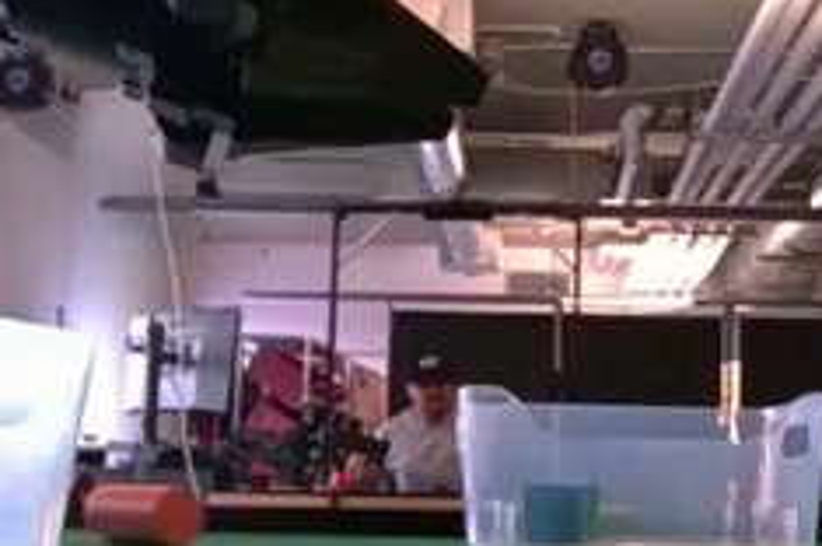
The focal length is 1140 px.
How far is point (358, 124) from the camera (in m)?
0.387
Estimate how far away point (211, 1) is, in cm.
27.5
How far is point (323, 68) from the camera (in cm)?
32.9
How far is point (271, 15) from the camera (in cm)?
30.8
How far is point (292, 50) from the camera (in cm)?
32.4
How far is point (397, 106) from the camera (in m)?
0.390
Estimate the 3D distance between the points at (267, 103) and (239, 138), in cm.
1.5
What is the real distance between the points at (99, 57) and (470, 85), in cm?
11.2
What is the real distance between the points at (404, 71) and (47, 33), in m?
0.105
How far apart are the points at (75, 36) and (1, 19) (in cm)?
2.1
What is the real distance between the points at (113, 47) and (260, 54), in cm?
5.8
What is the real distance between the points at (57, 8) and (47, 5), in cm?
0.3
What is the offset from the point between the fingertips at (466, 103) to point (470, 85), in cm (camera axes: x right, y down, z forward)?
0.2, 0.0, -2.2
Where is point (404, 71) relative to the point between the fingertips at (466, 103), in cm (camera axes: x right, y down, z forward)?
-1.7, -0.1, -3.5
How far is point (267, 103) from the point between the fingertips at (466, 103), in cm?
6.7
